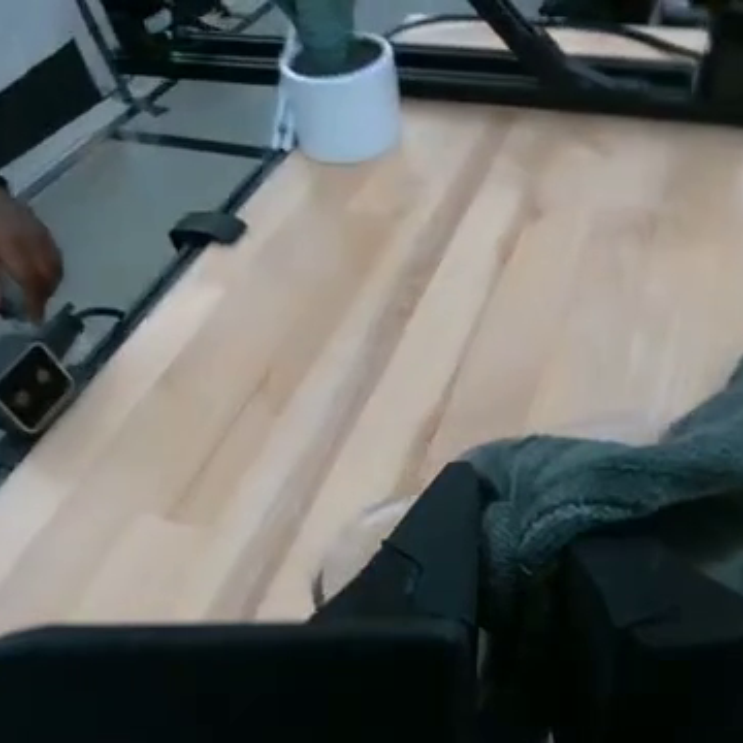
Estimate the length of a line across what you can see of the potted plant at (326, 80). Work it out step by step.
Real size ≈ 9.5 cm
Edge pixels: (281, 83), (394, 76)
Size in the image = sqrt((394 - 281)^2 + (83 - 76)^2) = 113 px
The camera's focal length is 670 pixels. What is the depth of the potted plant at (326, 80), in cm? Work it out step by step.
Depth = focal length * real size / size in the image = 670 * 9.5 / 113 = 56.3 cm
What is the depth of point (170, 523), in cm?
36.2
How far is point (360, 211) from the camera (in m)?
0.537
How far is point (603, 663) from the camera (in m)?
0.062
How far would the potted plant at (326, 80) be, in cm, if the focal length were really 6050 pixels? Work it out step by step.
Depth = focal length * real size / size in the image = 6050 * 9.5 / 113 = 508.6 cm
